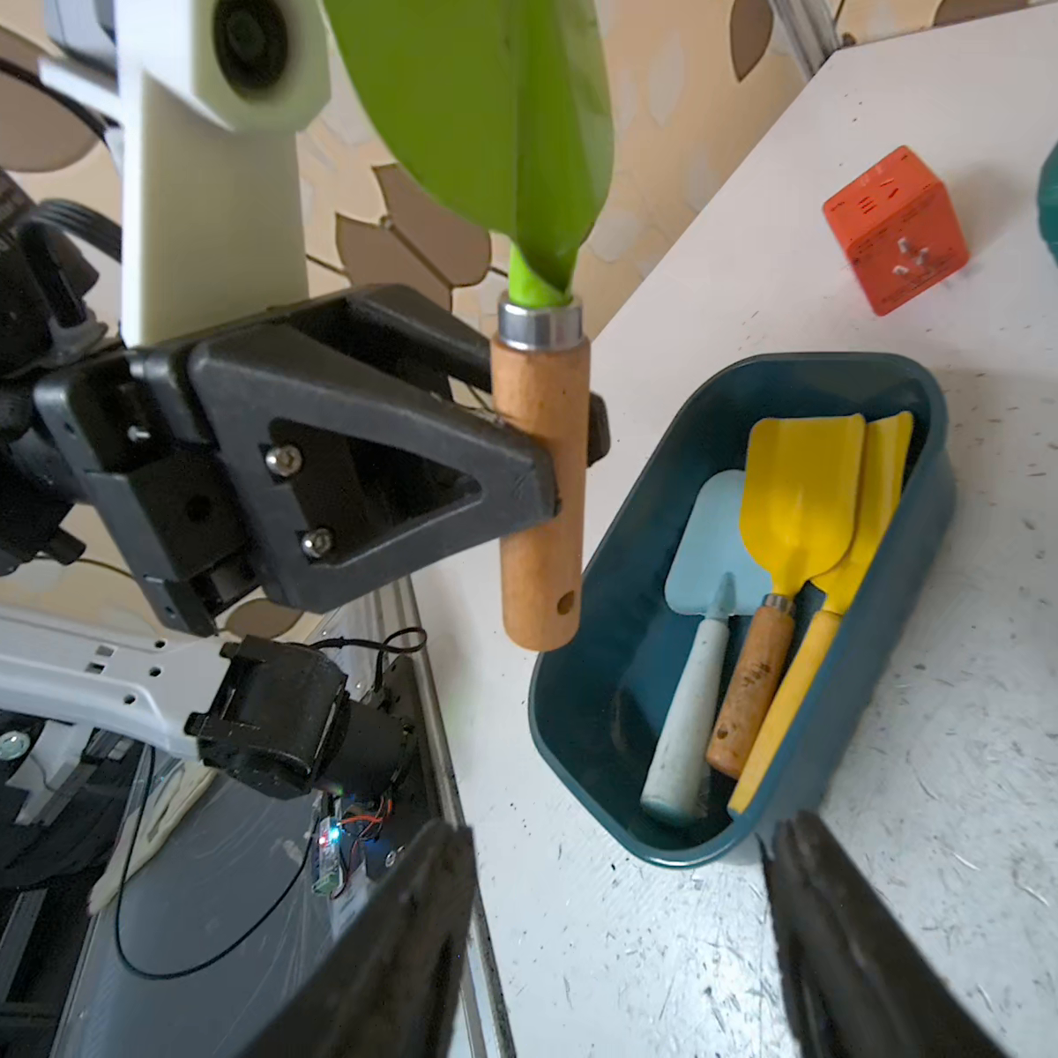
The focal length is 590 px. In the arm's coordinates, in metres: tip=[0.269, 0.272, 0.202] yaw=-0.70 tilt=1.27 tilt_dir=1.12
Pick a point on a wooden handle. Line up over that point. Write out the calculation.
Wooden handle: pixel (752, 689)
Going straight down, the gripper lands at: (949, 984)
Error right in the picture ≈ -0.046 m
Error up in the picture ≈ 0.109 m
Picture right, in the arm's axes = (cos(yaw), sin(yaw)) = (cos(-0.70), sin(-0.70)) = (0.765, -0.644)
Picture up, in the arm's axes = (-sin(yaw), cos(yaw)) = (0.644, 0.765)
Move = error right * picture right + error up * picture up = -0.046 * (0.765, -0.644) + 0.109 * (0.644, 0.765) = (0.035, 0.113) m
Goal = tip + move = (0.269, 0.272) + (0.035, 0.113) = (0.304, 0.385) m
Distance to move = sqrt(0.035^2 + 0.113^2) = 0.118 m
Lined up before the move (within 0.02 m)? 0.118 >= 0.02, so no
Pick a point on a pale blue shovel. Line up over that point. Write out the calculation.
Pale blue shovel: pixel (711, 550)
Going straight down, the gripper lands at: (949, 984)
Error right in the picture ≈ -0.059 m
Error up in the picture ≈ 0.196 m
Picture right, in the arm's axes = (cos(yaw), sin(yaw)) = (cos(-0.70), sin(-0.70)) = (0.765, -0.644)
Picture up, in the arm's axes = (-sin(yaw), cos(yaw)) = (0.644, 0.765)
Move = error right * picture right + error up * picture up = -0.059 * (0.765, -0.644) + 0.196 * (0.644, 0.765) = (0.081, 0.188) m
Goal = tip + move = (0.269, 0.272) + (0.081, 0.188) = (0.350, 0.460) m
Distance to move = sqrt(0.081^2 + 0.188^2) = 0.205 m
Lined up before the move (within 0.02 m)? 0.205 >= 0.02, so no
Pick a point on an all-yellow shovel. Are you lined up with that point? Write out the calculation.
All-yellow shovel: pixel (880, 477)
Going straight down, the gripper lands at: (949, 984)
Error right in the picture ≈ 0.040 m, ignoring height (the point only appears left of the landing spot because of the viewpoint)
Error up in the picture ≈ 0.187 m
Picture right, in the arm's axes = (cos(yaw), sin(yaw)) = (cos(-0.70), sin(-0.70)) = (0.765, -0.644)
Picture up, in the arm's axes = (-sin(yaw), cos(yaw)) = (0.644, 0.765)
Move = error right * picture right + error up * picture up = 0.040 * (0.765, -0.644) + 0.187 * (0.644, 0.765) = (0.151, 0.117) m
Goal = tip + move = (0.269, 0.272) + (0.151, 0.117) = (0.420, 0.389) m
Distance to move = sqrt(0.151^2 + 0.117^2) = 0.191 m
Lined up (within 0.02 m)? 0.191 >= 0.02, so no
